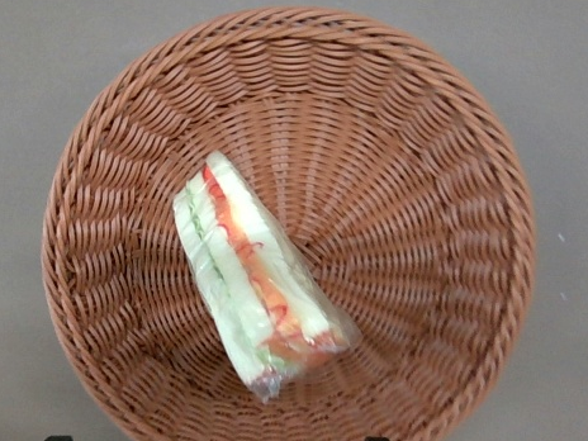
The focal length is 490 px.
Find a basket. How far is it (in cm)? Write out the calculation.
Position in the image: (447, 203)
Edge pixels: (42, 249), (534, 249)
Apparent size = 534 - 42 = 492 px
Real size ≈ 29.1 cm
Distance from the camera = focal length · real size / apparent size = 490 · 29.1 / 492 = 29.0 cm
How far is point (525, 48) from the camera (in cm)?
31.5
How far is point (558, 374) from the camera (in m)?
0.367
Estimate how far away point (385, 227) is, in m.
0.324
